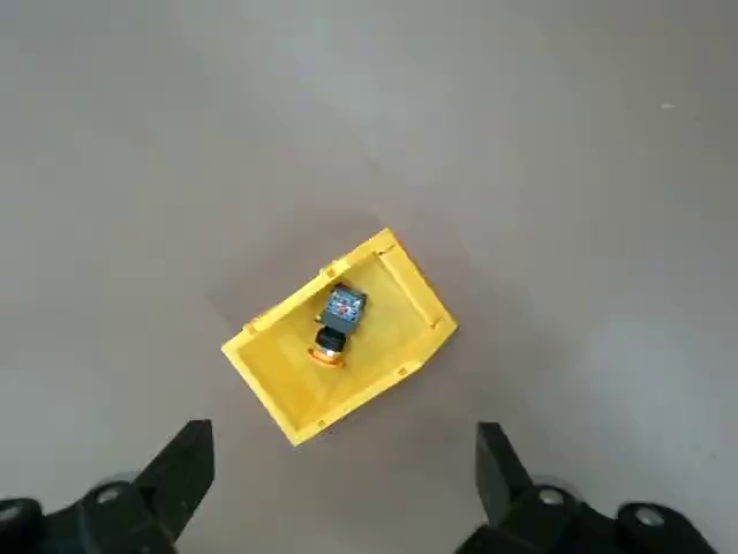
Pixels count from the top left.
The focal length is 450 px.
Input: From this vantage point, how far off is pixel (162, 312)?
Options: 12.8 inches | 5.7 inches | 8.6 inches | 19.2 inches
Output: 19.2 inches
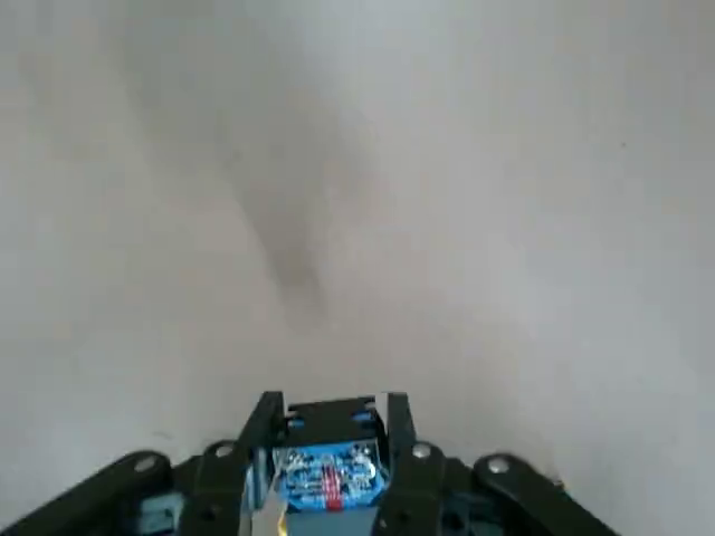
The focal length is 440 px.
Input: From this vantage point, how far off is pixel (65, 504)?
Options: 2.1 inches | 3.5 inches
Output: 3.5 inches
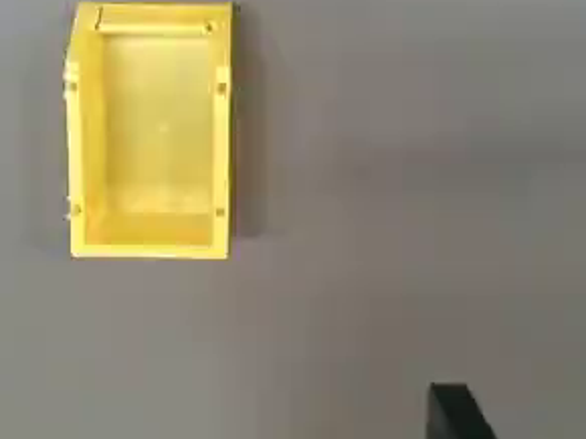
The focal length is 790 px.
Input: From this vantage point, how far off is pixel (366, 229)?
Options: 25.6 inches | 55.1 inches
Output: 25.6 inches
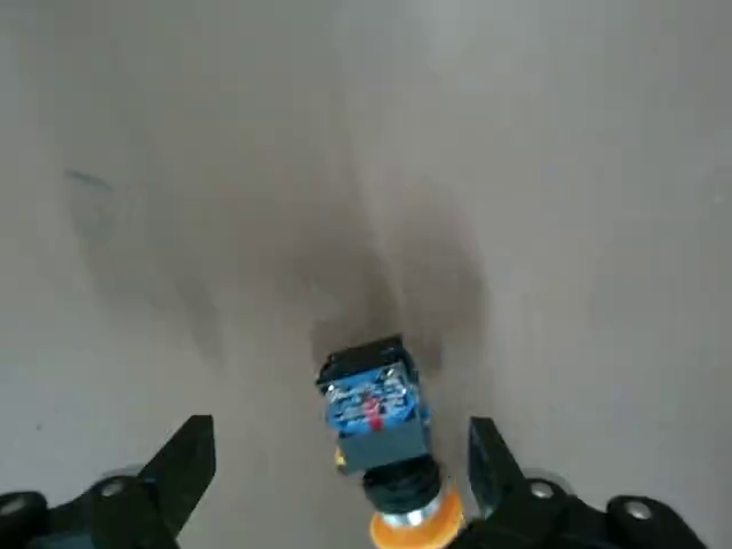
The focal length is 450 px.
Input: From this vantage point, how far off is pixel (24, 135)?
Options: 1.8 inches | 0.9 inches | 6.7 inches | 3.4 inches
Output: 6.7 inches
